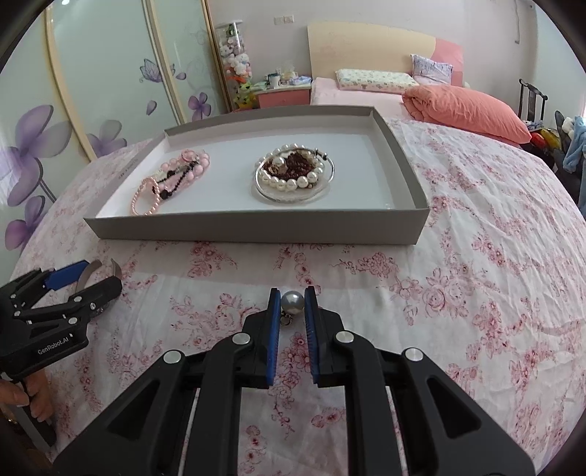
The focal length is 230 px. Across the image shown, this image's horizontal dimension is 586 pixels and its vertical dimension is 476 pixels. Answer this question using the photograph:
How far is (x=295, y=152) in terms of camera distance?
0.720ft

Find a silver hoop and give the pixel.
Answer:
[293,172]

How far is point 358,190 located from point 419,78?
204.6 cm

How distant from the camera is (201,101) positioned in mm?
1526

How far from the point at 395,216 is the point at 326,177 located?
0.090 m

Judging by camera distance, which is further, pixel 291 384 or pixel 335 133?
pixel 335 133

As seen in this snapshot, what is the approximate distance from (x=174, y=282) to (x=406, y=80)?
1979 mm

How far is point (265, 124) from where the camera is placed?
0.286 m

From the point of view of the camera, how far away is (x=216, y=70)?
1.643 metres

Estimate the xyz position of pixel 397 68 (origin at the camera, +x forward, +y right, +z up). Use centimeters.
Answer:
(144.5, 94.5, 152.4)

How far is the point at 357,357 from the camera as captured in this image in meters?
0.065

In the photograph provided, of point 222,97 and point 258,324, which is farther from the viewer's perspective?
point 222,97

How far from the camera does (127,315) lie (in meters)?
0.133

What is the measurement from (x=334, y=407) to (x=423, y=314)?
2.91 inches

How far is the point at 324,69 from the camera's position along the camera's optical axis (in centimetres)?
159.2

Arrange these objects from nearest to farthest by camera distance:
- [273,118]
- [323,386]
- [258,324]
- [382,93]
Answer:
[323,386]
[258,324]
[273,118]
[382,93]

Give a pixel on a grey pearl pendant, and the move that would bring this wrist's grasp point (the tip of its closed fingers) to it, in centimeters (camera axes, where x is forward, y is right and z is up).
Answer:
[291,301], offset (-1.0, -0.2, 0.2)

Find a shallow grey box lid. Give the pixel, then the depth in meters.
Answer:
(256, 230), 0.149 meters

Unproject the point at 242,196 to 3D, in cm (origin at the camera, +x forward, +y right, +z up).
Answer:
(20.2, -4.6, 3.8)

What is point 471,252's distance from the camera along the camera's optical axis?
0.134 m
